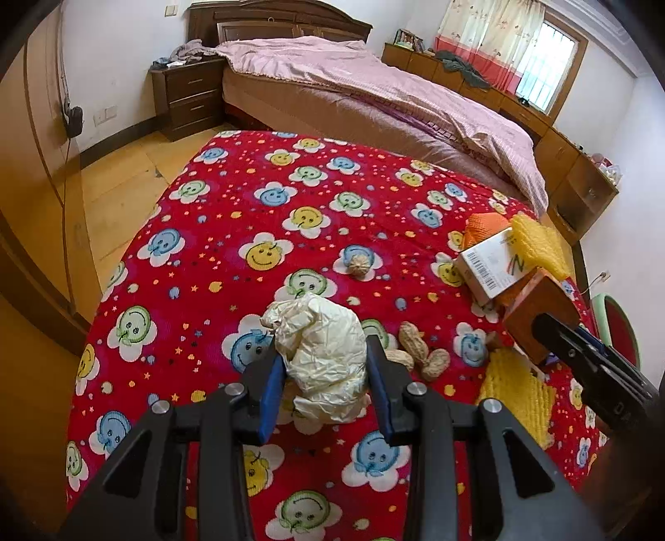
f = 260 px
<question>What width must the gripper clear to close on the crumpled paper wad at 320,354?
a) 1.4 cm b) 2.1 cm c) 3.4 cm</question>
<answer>c)</answer>
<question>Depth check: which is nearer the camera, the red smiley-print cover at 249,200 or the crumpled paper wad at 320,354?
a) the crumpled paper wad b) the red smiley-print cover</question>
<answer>a)</answer>
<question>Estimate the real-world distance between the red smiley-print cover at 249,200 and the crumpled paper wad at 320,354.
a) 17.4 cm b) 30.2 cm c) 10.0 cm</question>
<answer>a)</answer>
